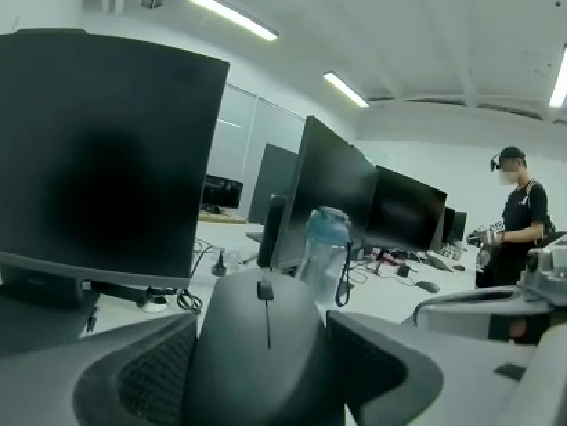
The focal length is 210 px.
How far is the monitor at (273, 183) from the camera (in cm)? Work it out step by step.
True span ≈ 29.8 cm
Edge pixels: (263, 223), (282, 150)
Span in pixels = √((282 - 263)² + (223 - 150)²) = 75 px
Distance from the camera = focal length · true span / span in pixels = 210 · 29.8 / 75 = 83.4 cm
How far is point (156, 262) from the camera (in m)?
0.256
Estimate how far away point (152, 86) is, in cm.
22.0
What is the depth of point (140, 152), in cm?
22.9
